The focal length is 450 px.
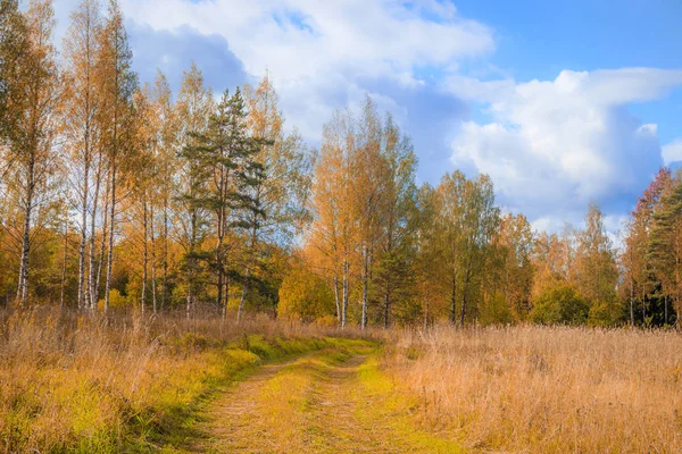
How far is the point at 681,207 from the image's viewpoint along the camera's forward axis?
35312 mm

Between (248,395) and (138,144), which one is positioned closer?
(248,395)

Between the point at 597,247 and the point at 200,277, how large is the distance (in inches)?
1677

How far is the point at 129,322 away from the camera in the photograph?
41.6 feet

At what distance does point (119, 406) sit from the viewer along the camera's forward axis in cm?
559

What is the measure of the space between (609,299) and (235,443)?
45317mm

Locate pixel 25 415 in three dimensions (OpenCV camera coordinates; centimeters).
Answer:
(-343, 206, 484)

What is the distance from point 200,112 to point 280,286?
43.1 ft

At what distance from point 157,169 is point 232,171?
384 centimetres

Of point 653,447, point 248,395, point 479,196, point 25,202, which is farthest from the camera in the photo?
point 479,196

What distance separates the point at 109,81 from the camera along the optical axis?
18.9 metres

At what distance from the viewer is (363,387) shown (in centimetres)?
1050

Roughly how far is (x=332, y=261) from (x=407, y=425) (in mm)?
20862

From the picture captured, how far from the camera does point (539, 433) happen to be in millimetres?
5832

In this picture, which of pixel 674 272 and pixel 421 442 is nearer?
pixel 421 442

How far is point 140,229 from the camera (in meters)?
24.3

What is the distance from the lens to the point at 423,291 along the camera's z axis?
36.2 m

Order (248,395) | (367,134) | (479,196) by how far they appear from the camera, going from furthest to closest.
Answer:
(479,196) → (367,134) → (248,395)

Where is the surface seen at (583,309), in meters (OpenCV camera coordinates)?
(22.31, 7.58, 40.97)

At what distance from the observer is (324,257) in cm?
2836

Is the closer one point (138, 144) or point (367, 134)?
point (138, 144)

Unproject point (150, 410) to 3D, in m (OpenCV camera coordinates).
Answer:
(-2.63, 2.53, 6.15)

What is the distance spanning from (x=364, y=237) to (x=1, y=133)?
18.3 m
